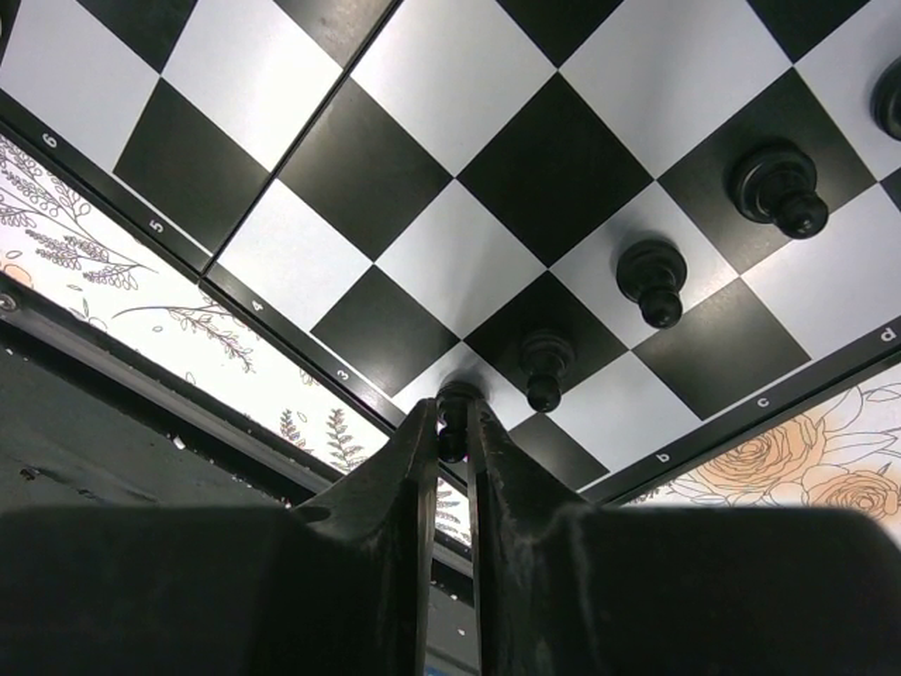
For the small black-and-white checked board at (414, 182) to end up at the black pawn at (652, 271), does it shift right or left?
right

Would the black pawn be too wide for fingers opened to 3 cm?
no

